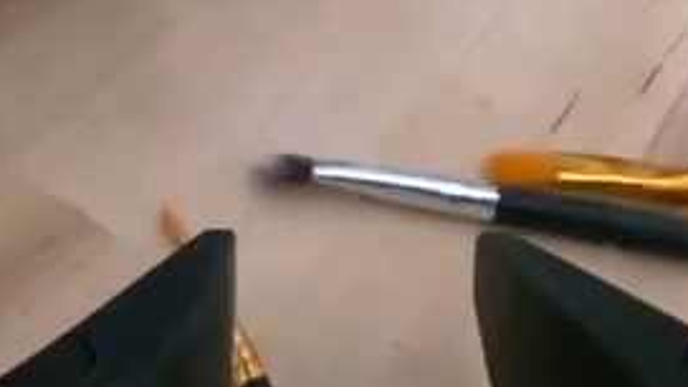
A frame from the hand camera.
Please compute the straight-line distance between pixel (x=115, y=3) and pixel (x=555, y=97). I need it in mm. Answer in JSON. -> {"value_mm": 88}
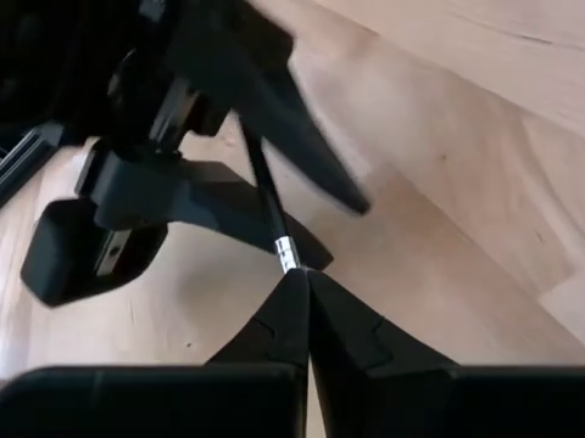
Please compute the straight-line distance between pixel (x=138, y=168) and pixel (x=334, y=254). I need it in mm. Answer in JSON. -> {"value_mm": 81}
